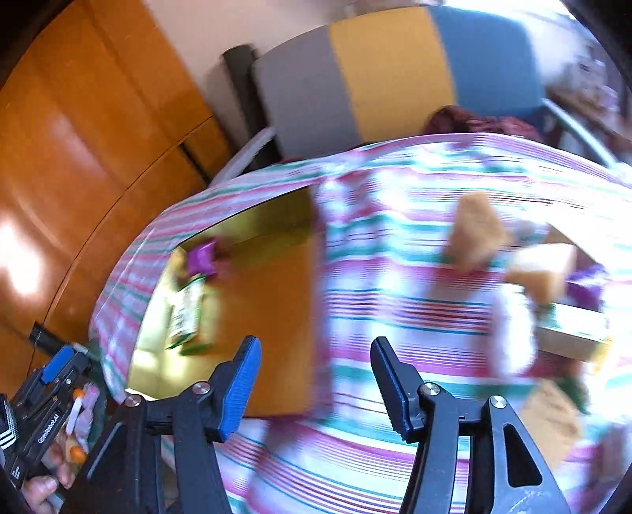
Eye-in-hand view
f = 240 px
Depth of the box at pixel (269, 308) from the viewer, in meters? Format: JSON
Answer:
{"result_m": 0.283}
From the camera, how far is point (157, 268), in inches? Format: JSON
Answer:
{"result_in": 19.8}
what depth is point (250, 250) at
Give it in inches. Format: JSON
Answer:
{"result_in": 14.4}
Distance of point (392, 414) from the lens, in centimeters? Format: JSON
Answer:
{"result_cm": 7.5}
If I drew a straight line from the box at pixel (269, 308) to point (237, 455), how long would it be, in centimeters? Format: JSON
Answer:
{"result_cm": 17.2}
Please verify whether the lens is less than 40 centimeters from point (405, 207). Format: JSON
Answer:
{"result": true}
